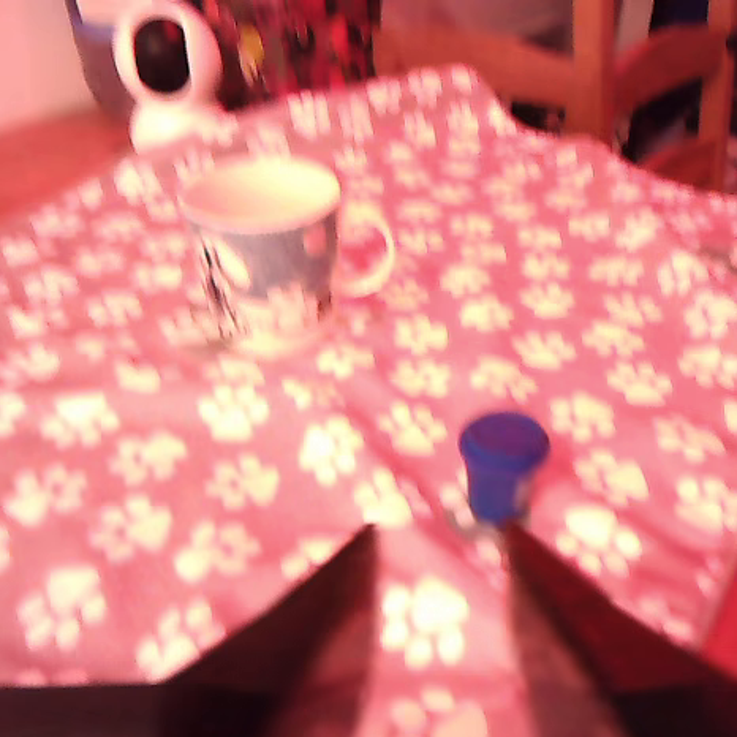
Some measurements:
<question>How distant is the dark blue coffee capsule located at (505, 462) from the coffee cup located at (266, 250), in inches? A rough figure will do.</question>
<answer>6 in</answer>
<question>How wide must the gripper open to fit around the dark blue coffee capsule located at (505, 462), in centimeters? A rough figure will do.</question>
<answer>3 cm</answer>
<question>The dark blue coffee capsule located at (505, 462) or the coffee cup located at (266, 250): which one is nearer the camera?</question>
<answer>the dark blue coffee capsule</answer>
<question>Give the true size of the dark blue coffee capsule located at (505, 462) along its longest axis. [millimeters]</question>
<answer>43 mm</answer>
